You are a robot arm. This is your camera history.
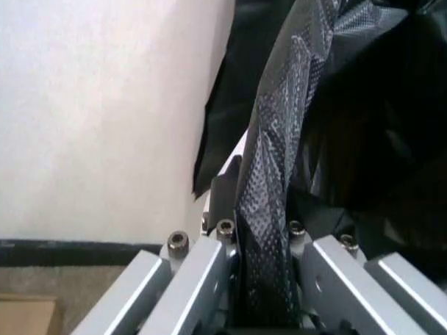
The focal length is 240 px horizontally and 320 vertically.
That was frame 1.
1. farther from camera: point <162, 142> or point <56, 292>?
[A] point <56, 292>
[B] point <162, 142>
[A] point <56, 292>
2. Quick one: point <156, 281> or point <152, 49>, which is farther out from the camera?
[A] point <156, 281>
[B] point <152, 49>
[B] point <152, 49>
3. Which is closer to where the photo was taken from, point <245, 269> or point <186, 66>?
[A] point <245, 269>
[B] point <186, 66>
[A] point <245, 269>
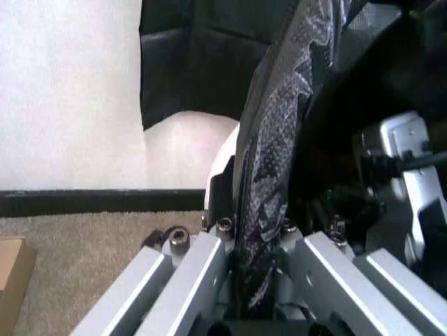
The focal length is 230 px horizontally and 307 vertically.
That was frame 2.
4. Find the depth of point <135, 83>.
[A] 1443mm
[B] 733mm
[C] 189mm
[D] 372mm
[D] 372mm
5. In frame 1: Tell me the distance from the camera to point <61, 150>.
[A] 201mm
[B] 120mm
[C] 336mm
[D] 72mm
[C] 336mm
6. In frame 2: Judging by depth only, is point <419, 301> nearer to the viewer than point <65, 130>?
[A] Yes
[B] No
[A] Yes
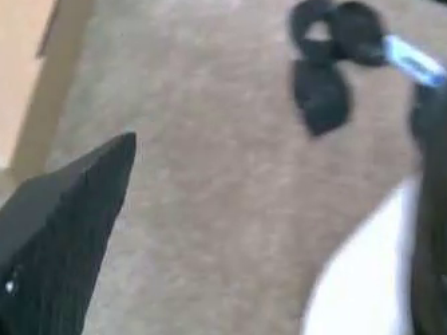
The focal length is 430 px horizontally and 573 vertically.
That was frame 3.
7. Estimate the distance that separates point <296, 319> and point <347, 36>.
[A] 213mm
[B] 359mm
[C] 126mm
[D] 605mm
[A] 213mm
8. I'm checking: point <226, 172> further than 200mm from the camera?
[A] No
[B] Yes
[B] Yes
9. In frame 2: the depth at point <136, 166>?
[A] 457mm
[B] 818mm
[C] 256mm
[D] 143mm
[A] 457mm
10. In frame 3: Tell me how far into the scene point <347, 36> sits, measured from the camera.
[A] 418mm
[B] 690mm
[A] 418mm
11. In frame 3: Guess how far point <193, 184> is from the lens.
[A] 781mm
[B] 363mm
[B] 363mm
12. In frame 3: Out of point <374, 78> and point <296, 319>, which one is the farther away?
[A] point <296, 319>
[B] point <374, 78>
[B] point <374, 78>
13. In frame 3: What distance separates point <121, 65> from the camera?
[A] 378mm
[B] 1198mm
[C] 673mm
[A] 378mm
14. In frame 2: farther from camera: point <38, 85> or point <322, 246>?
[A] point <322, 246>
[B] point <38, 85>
[B] point <38, 85>
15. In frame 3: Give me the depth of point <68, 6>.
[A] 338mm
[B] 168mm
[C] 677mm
[A] 338mm
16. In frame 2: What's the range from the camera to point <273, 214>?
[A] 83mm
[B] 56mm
[A] 83mm
